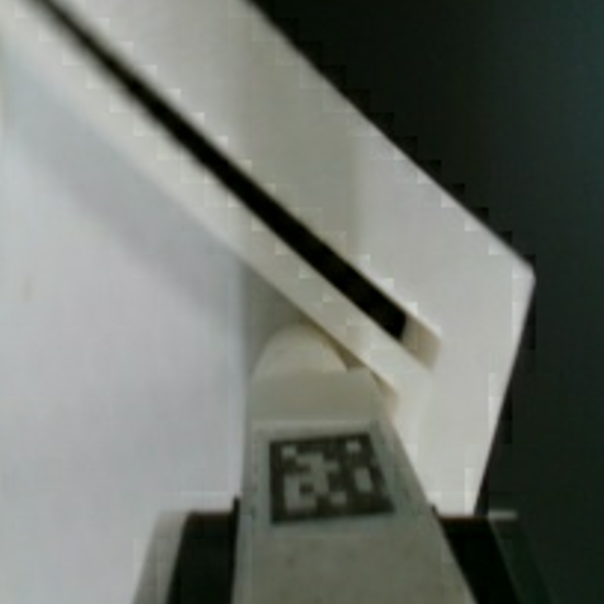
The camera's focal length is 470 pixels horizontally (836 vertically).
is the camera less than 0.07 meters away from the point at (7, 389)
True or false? false
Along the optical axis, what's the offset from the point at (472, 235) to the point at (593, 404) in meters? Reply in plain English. Depth-wise, the point at (593, 404) exceeds the point at (472, 235) by 0.036 meters.
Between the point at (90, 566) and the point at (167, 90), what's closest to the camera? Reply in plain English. Comparing how far the point at (90, 566) and the point at (167, 90) are from the camera, the nearer is the point at (167, 90).
